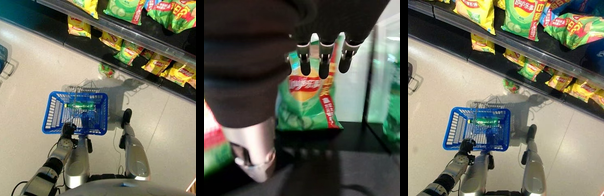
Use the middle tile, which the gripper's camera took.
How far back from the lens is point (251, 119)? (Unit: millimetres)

The depth is 67 mm.

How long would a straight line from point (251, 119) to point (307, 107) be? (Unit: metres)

I'd say 0.219 m.

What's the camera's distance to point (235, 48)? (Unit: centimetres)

It's 4.5 cm away.

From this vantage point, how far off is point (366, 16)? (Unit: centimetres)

6.8 cm or so.

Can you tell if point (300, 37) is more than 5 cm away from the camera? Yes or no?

Yes

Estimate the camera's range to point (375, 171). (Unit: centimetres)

I'd estimate 17.6 cm.

